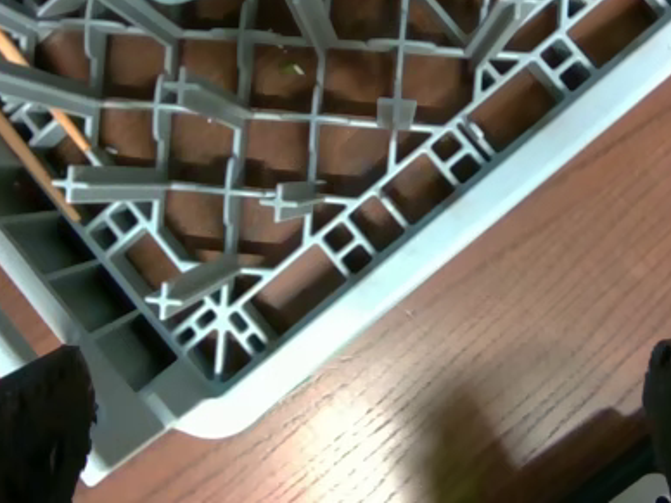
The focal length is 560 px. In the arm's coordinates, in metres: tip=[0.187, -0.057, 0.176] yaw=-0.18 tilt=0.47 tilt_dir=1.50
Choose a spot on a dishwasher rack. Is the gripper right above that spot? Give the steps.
Dishwasher rack: at (379, 227)
Spot straight below the gripper: (377, 278)
Offset right in the image ≈ 0.000 m
Offset up in the image ≈ 0.022 m
Image right, in the arm's axes = (cos(yaw), sin(yaw)) = (cos(-0.18), sin(-0.18)) = (0.984, -0.179)
Image up, in the arm's axes = (-sin(yaw), cos(yaw)) = (0.179, 0.984)
Move = offset right × image right + offset up × image up = 0.000 × (0.984, -0.179) + 0.022 × (0.179, 0.984) = (0.004, 0.022) m
Target = tip + move = (0.187, -0.057) + (0.004, 0.022) = (0.191, -0.035) m
Length of the move = √(0.004² + 0.022²) = 0.022 m
Lined up (within 0.02 m)? 0.022 ≥ 0.02, so no
